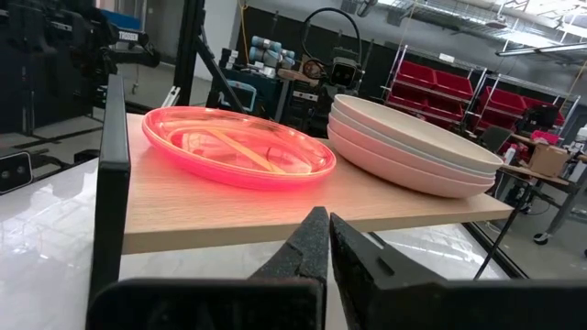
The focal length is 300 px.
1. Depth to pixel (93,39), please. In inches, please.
28.0 inches, roughly.
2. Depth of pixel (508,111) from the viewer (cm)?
It's roughly 368.8 centimetres from the lens.
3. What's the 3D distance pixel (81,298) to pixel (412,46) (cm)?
Looks like 475.4 centimetres.
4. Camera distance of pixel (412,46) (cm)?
Pixel (412,46) sits about 422.0 centimetres away.
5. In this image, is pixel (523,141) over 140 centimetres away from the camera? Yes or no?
Yes.
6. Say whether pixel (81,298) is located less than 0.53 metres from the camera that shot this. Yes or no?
Yes.
